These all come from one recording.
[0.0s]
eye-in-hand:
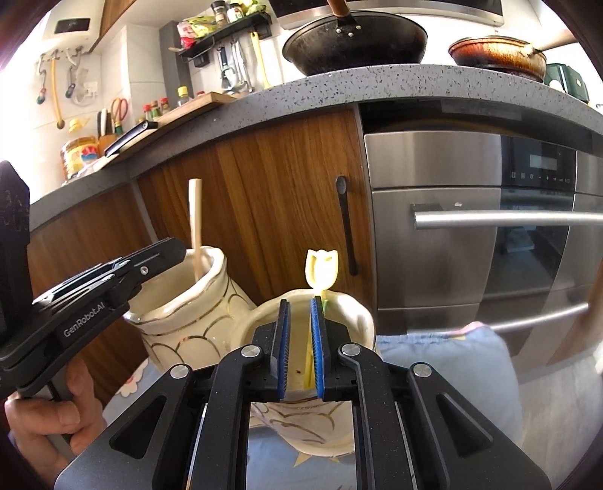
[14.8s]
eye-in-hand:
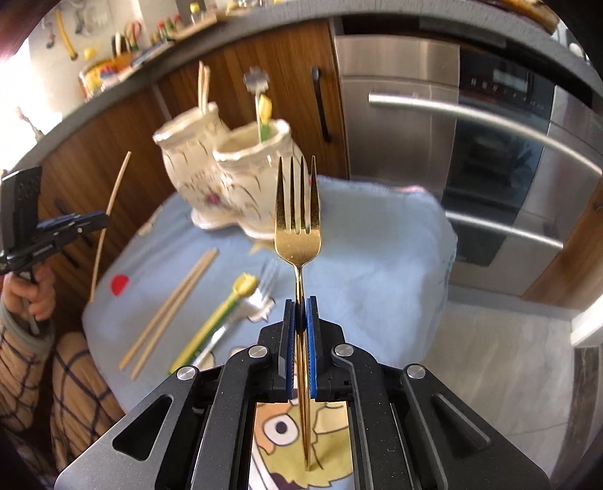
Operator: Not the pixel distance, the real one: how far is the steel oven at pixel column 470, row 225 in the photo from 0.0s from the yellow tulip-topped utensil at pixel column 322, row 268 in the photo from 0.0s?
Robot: Roughly 22.2 centimeters in a straight line.
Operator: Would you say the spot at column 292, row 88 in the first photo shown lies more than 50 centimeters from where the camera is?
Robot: no
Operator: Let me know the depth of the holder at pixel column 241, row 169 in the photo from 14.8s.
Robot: It's roughly 19.3 centimeters from the lens.
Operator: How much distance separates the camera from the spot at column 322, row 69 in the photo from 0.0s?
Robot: Roughly 40.0 centimeters from the viewpoint.
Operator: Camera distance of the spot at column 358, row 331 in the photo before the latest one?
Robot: Maybe 12.5 centimeters.
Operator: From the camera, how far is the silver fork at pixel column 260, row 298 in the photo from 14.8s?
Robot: It's 22.6 centimeters away.
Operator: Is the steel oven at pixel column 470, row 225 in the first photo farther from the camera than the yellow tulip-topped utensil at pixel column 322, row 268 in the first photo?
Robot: yes
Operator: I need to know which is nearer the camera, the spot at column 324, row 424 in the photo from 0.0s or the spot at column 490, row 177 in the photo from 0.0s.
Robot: The spot at column 324, row 424 in the photo from 0.0s is closest.
